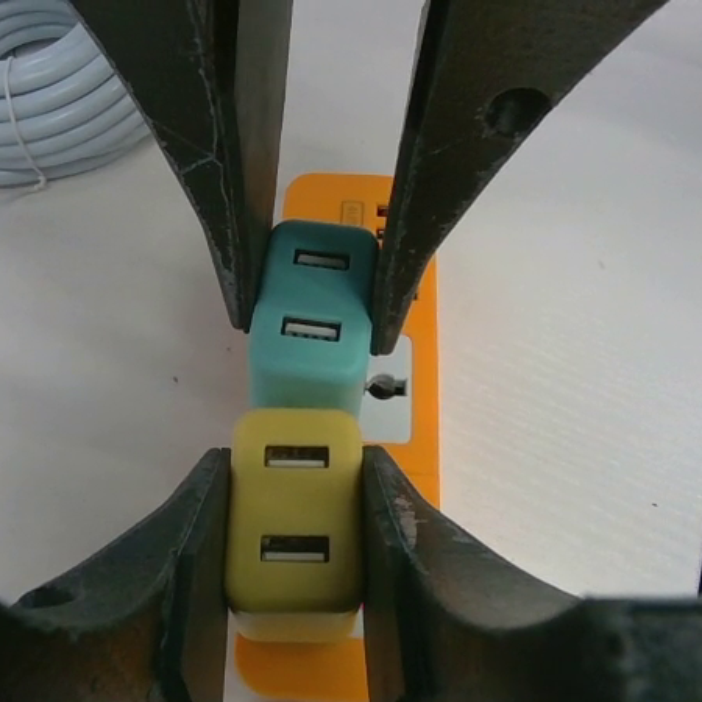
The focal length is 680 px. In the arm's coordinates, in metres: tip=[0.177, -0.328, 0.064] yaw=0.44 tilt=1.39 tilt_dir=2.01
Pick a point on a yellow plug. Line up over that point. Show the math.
Yellow plug: pixel (297, 523)
Where the gripper would land: (298, 460)
Error right in the image ~ 0.000 m
Error up in the image ~ -0.020 m
Image right, in the arm's axes = (cos(yaw), sin(yaw)) = (cos(0.44), sin(0.44)) = (0.905, 0.426)
Image up, in the arm's axes = (-sin(yaw), cos(yaw)) = (-0.426, 0.905)
Move = error right * image right + error up * image up = 0.000 * (0.905, 0.426) + (-0.020) * (-0.426, 0.905) = (0.009, -0.018) m
Goal = tip + move = (0.177, -0.328) + (0.009, -0.018) = (0.186, -0.346) m
Length of the move = sqrt(0.009**2 + (-0.018)**2) = 0.02012 m
Lined up before moving (within 0.02 m)? 0.02012 >= 0.02, so no
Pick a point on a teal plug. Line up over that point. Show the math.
Teal plug: pixel (309, 320)
Where the gripper would land: (298, 460)
Error right in the image ~ 0.002 m
Error up in the image ~ 0.023 m
Image right, in the arm's axes = (cos(yaw), sin(yaw)) = (cos(0.44), sin(0.44)) = (0.905, 0.426)
Image up, in the arm's axes = (-sin(yaw), cos(yaw)) = (-0.426, 0.905)
Move = error right * image right + error up * image up = 0.002 * (0.905, 0.426) + 0.023 * (-0.426, 0.905) = (-0.008, 0.022) m
Goal = tip + move = (0.177, -0.328) + (-0.008, 0.022) = (0.169, -0.306) m
Length of the move = sqrt((-0.008)**2 + 0.022**2) = 0.023 m
Lined up before moving (within 0.02 m)? 0.023 >= 0.02, so no
